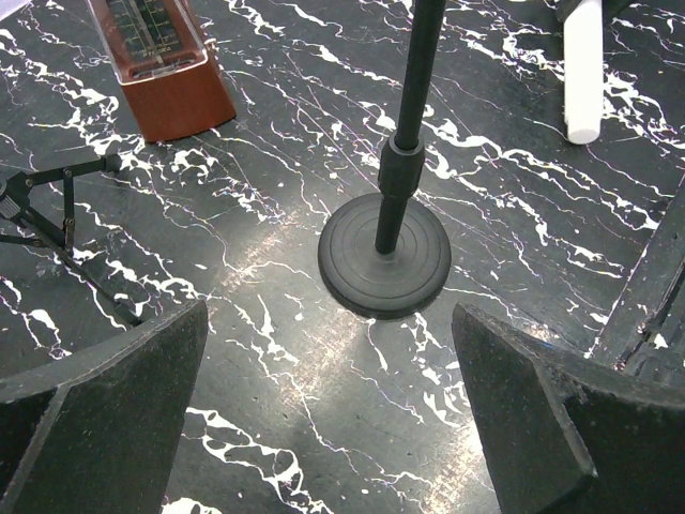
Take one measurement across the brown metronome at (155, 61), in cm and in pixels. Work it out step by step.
Real size: about 8.1 cm
Edge pixels: (117, 76), (206, 42)
Size in pixels = sqrt((206 - 117)^2 + (76 - 42)^2) = 95 px
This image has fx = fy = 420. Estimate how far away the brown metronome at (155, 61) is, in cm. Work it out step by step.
Distance = focal length * real size / size in pixels = 420 * 8.1 / 95 = 35.8 cm
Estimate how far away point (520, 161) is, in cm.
38.8
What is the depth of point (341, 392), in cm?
31.2
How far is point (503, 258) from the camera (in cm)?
35.1
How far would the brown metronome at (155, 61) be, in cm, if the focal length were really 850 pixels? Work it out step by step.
Distance = focal length * real size / size in pixels = 850 * 8.1 / 95 = 72.5 cm
